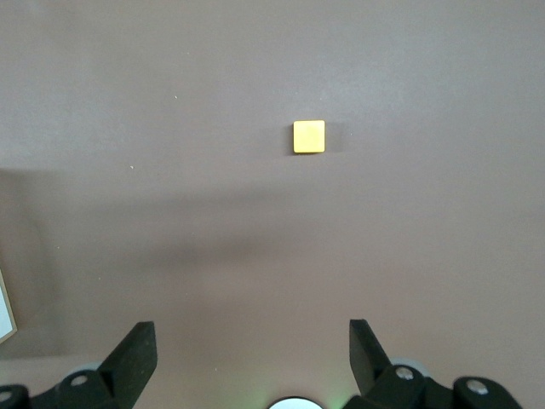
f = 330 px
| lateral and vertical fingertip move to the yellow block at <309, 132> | Right: 74 millimetres / up: 137 millimetres. |
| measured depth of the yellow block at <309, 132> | 561 millimetres. |
